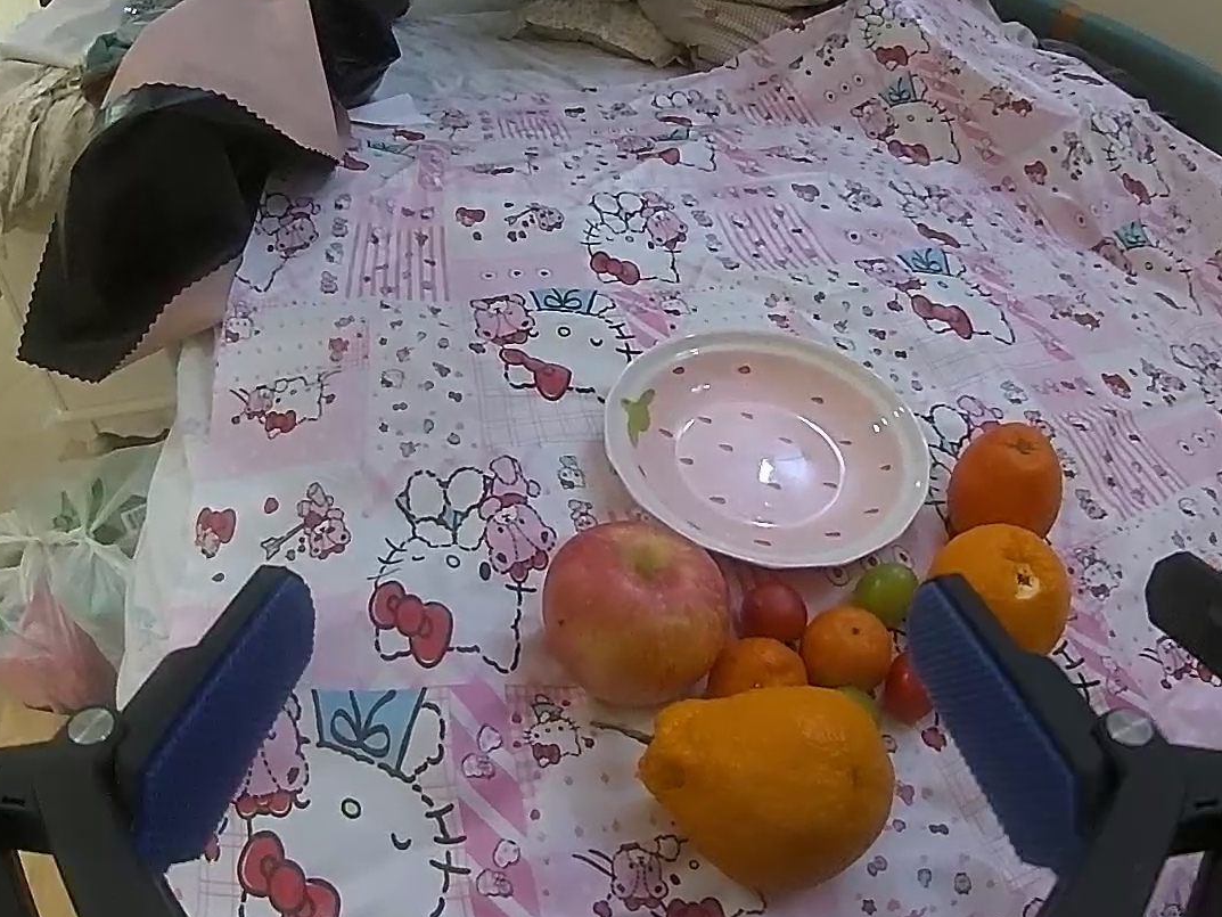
A gripper closing on the red apple needs an opening of about 8.2 cm.
When the plastic bag and the red apple are compared by distance to the camera, the closer is the red apple.
The camera sees the pink strawberry-patterned plate at a depth of 42.4 cm.
Between the plastic bag at (x=46, y=589) and the pink strawberry-patterned plate at (x=762, y=466), the distance is 72.2 cm.
